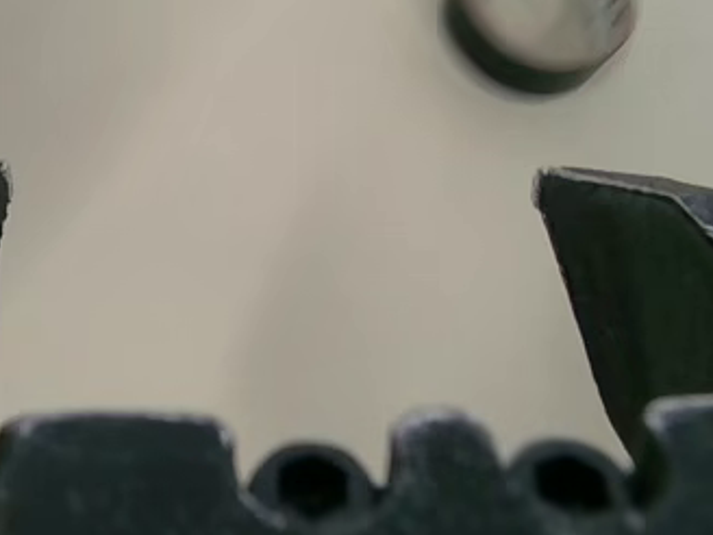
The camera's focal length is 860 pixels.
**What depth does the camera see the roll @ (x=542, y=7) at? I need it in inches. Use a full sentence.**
Relative to the camera, the roll @ (x=542, y=7) sits at a depth of 10.3 inches.

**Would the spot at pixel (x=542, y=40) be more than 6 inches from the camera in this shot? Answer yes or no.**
Yes

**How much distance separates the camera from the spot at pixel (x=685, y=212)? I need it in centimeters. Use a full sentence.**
From where the picture was taken, the spot at pixel (x=685, y=212) is about 7.9 centimeters away.

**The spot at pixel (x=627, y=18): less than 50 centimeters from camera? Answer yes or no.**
Yes

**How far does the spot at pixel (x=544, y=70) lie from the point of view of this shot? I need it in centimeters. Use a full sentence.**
The camera is separated from the spot at pixel (x=544, y=70) by 25.6 centimeters.

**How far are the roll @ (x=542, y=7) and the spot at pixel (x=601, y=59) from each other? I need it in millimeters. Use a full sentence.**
A straight line from the roll @ (x=542, y=7) to the spot at pixel (x=601, y=59) would be 23 millimeters long.

